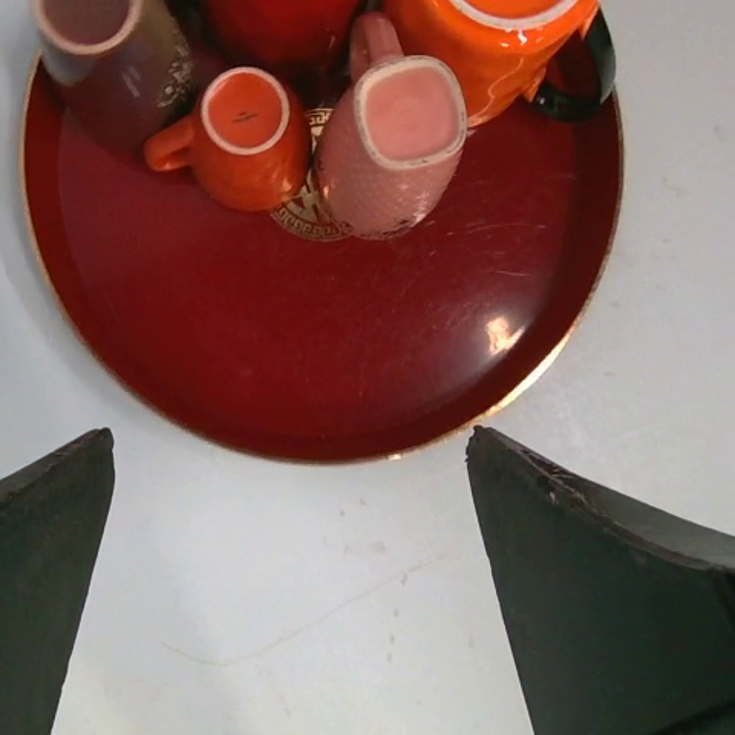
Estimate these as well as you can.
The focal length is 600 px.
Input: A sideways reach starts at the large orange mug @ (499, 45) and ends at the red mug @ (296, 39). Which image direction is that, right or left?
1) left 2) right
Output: 1) left
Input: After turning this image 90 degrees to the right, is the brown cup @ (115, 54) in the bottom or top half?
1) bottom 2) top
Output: 2) top
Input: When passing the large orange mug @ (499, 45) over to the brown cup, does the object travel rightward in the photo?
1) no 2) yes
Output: 1) no
